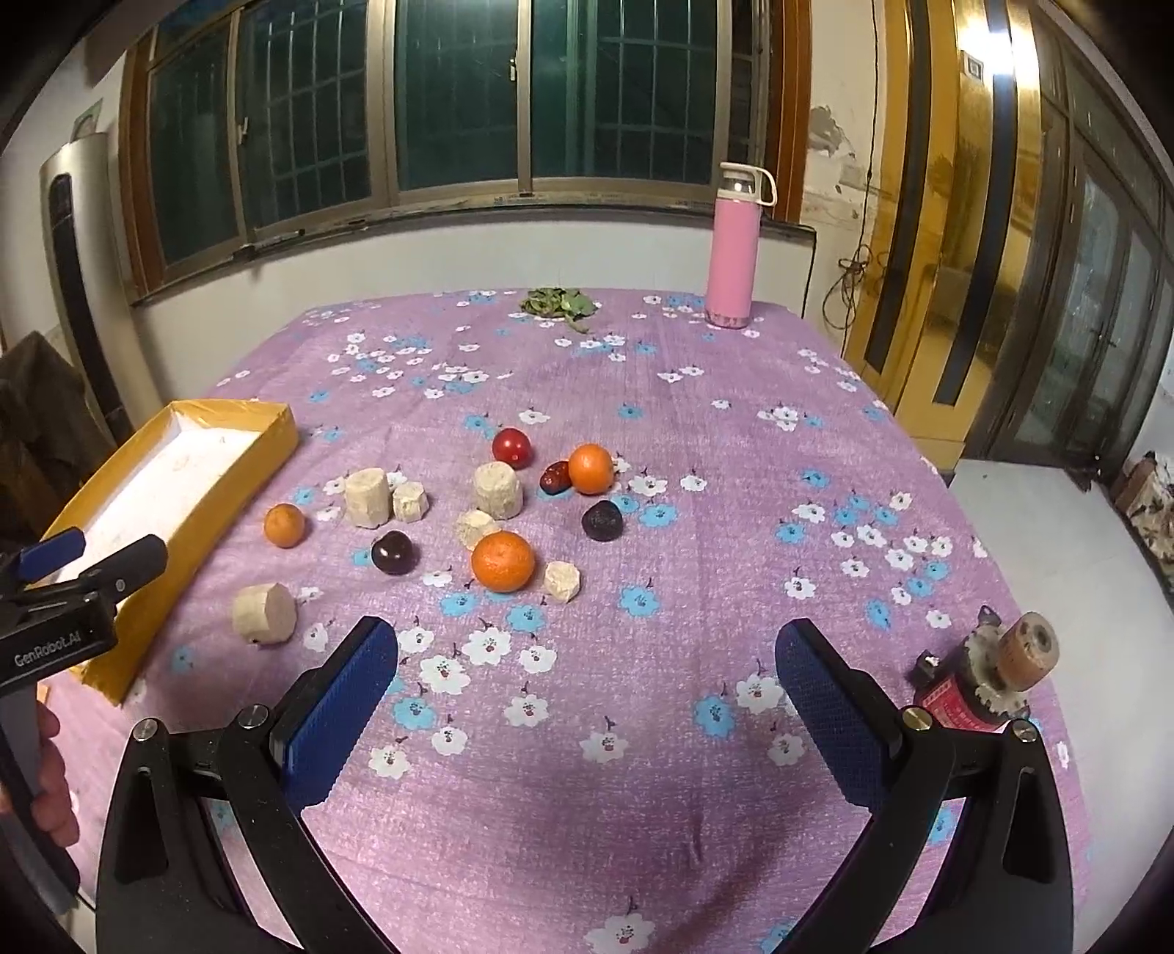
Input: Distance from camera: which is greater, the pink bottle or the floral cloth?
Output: The pink bottle
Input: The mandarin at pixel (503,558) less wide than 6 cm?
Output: Yes
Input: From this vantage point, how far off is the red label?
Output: 15.8 cm
